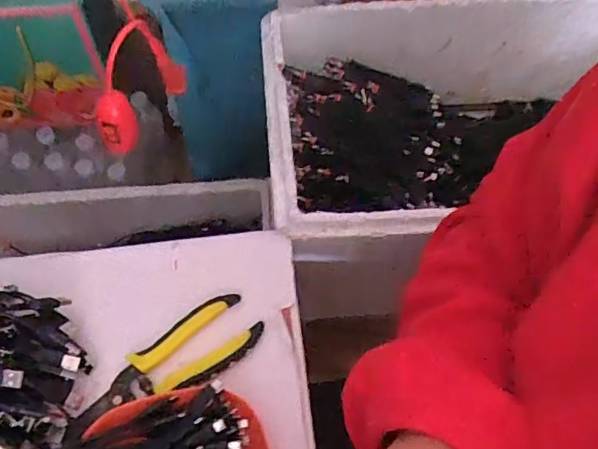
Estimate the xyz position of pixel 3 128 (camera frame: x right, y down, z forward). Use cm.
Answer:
(-51.2, -16.5, 91.1)

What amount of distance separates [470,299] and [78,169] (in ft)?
2.41

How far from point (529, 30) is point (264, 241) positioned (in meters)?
0.49

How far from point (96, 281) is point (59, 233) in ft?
1.62

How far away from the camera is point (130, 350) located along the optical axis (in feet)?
1.44

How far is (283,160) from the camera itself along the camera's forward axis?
557mm

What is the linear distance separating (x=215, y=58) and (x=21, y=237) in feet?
1.52

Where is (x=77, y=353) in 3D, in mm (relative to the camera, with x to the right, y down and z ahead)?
(-175, 102, 412)

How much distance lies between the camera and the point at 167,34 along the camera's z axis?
670mm

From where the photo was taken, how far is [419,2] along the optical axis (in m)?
0.68

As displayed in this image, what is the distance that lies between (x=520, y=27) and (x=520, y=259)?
52.3cm

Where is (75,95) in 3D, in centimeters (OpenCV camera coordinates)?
(-37.0, -21.3, 87.5)

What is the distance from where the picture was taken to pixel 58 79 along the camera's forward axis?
2.772 ft

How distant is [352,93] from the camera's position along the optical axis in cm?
60.3

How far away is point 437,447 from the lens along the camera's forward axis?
0.907 feet

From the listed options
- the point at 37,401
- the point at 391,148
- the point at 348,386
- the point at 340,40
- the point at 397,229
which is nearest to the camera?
the point at 348,386

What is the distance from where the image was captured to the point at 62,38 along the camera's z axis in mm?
792

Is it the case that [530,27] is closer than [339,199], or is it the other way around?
[339,199]

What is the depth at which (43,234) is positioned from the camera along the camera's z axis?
888 millimetres

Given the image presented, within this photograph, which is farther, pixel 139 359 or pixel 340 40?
pixel 340 40

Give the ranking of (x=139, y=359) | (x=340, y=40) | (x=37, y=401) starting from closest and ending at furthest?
(x=37, y=401) < (x=139, y=359) < (x=340, y=40)

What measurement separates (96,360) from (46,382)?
4.8 centimetres
